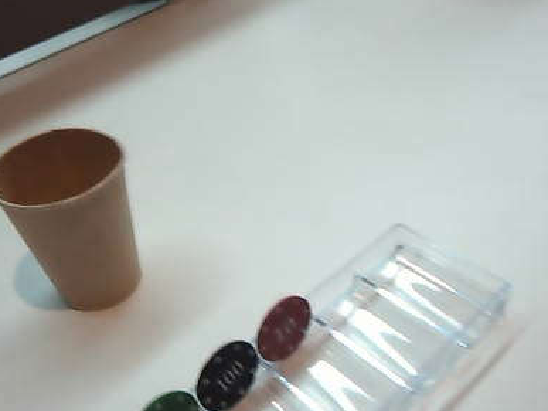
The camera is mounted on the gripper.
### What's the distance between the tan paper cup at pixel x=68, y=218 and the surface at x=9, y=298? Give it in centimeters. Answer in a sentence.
The estimated distance from the surface at x=9, y=298 to the tan paper cup at pixel x=68, y=218 is 10.8 cm.

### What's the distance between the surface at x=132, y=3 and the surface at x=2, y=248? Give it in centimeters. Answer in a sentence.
The estimated distance from the surface at x=2, y=248 to the surface at x=132, y=3 is 35.1 cm.

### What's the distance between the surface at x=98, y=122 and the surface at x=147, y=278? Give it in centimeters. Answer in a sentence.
The estimated distance from the surface at x=147, y=278 to the surface at x=98, y=122 is 20.2 cm.

